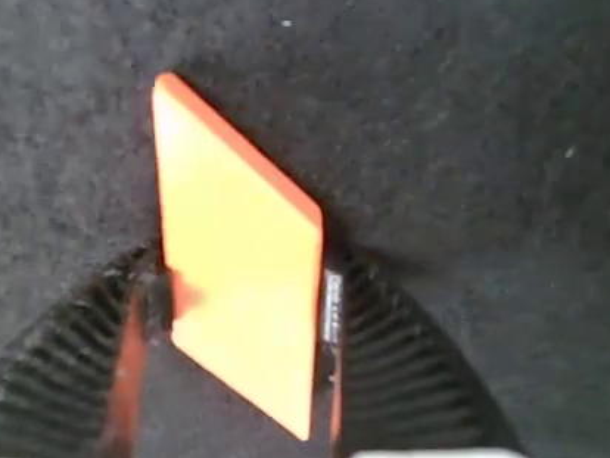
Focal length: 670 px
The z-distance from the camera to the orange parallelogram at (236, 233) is 11.0 cm.
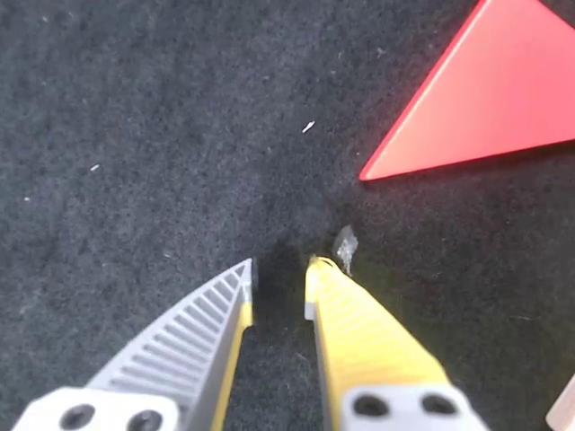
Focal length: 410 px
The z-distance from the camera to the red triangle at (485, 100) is 11.6 cm.
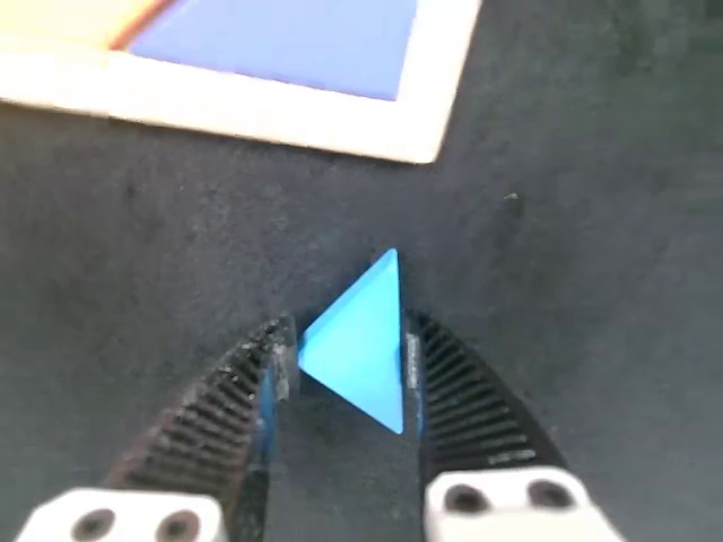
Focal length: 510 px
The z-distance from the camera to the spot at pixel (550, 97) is 11.1 cm.
